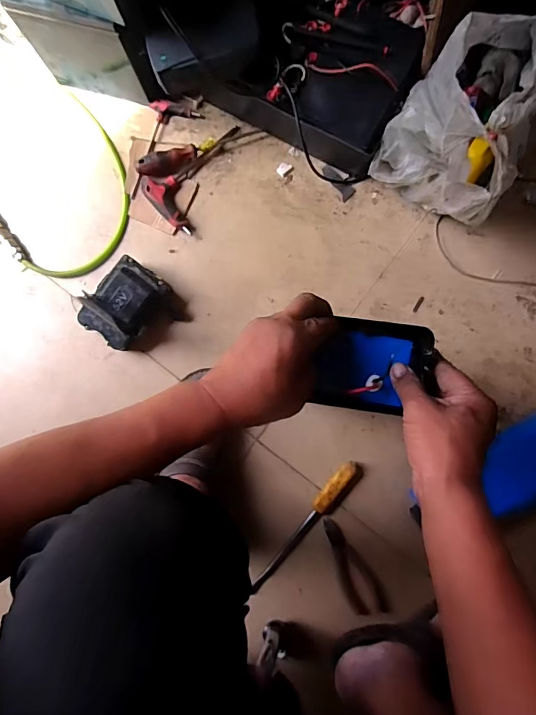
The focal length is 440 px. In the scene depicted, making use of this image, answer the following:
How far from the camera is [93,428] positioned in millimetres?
340

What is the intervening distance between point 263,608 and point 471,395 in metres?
0.507

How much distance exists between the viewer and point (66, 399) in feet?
2.486

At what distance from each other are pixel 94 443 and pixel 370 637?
0.560 metres

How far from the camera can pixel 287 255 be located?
75.6 cm

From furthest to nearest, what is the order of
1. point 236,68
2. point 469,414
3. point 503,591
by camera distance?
point 236,68 → point 469,414 → point 503,591

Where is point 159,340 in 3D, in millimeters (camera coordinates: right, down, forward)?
(-183, -29, 748)

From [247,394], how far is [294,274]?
1.391 ft

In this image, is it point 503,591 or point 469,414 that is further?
point 469,414

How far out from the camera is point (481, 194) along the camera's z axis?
1.737 ft

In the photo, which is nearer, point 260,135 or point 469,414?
point 469,414

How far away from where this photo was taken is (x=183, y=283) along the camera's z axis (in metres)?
0.762

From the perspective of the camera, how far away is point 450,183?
54.2 cm

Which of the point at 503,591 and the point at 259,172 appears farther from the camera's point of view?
the point at 259,172

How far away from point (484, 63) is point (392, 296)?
37.7 cm

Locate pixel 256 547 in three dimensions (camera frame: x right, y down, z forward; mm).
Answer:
(-18, 303, 708)

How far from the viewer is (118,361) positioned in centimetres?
75.4

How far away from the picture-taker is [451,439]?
1.181 feet

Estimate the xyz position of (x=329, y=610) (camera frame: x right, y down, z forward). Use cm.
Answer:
(9.8, 40.0, 70.1)

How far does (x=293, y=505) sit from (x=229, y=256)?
42.6 centimetres

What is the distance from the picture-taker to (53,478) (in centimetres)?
30.8

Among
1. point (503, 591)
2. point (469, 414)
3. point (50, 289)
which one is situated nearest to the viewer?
point (503, 591)

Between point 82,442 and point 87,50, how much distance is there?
70.7 centimetres
